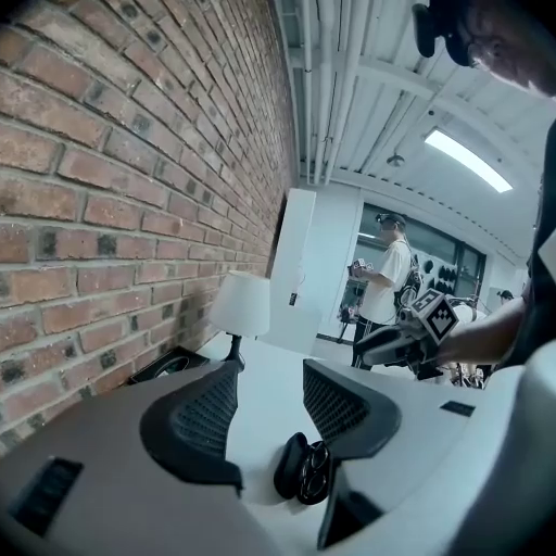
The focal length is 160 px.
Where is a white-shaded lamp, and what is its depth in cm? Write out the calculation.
Position in the image: (240, 312)
Endpoints: (213, 305), (269, 329)
Size in the image = sqrt((269 - 213)^2 + (329 - 305)^2) = 61 px
Real size: about 19.8 cm
Depth = focal length * real size / size in the image = 160 * 19.8 / 61 = 51.9 cm
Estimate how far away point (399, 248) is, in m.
1.108
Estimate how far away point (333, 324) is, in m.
2.751
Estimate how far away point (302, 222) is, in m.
1.557
